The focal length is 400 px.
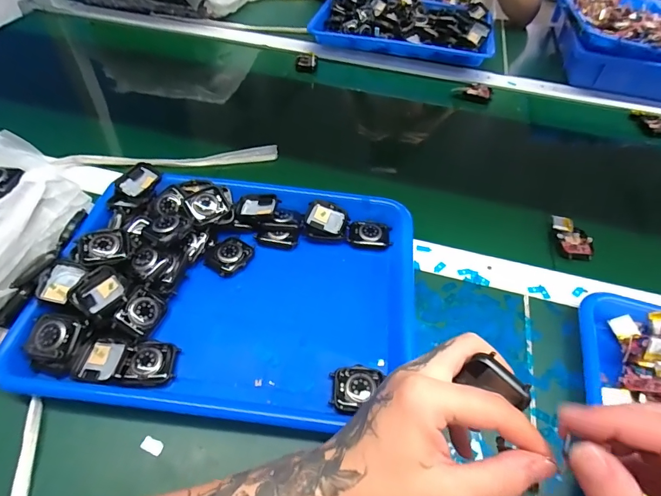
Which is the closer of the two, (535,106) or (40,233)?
(40,233)

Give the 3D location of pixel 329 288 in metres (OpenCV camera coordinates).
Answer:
(-0.001, 0.042, 0.408)

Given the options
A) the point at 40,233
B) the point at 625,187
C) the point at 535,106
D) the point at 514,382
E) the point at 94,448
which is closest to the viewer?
the point at 514,382

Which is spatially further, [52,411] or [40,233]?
[40,233]

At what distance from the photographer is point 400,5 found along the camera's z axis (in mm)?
774

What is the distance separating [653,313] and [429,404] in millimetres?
298

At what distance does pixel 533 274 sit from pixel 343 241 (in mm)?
205

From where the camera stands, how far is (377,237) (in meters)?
0.429

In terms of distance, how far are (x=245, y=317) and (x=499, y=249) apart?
2.915 ft

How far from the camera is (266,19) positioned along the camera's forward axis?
855 mm

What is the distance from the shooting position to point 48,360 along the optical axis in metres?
0.322

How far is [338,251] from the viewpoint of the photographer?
0.427m

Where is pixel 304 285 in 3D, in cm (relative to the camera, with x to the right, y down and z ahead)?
(-2.7, 3.9, 41.0)

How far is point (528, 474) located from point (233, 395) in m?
0.217

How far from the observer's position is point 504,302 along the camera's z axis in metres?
0.400

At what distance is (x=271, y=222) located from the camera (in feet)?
1.395

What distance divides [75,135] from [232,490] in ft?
3.153

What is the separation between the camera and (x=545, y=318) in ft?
1.292

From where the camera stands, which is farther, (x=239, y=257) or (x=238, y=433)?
(x=239, y=257)

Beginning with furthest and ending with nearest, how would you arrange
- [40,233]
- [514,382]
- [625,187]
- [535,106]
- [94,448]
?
[625,187]
[535,106]
[40,233]
[94,448]
[514,382]

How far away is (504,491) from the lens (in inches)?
7.80

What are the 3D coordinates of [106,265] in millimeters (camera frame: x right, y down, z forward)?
(-202, 15, 360)

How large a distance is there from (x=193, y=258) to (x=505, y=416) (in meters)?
0.307
